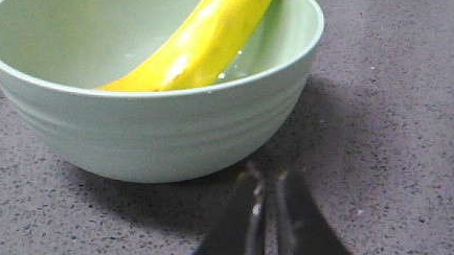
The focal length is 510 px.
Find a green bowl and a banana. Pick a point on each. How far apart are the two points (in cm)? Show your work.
Green bowl: pixel (76, 27), depth ≈ 36.7 cm
Banana: pixel (190, 61), depth ≈ 33.5 cm
Gap across the image ≈ 8.9 cm
Depth gap = 36.7 - 33.5 = 3.2 cm
Distance = √(gap across the image² + depth gap²) = √(8.9² + 3.2²) = 9.5 cm
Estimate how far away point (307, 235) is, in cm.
8.5
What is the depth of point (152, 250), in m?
0.27
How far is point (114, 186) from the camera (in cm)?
30.8
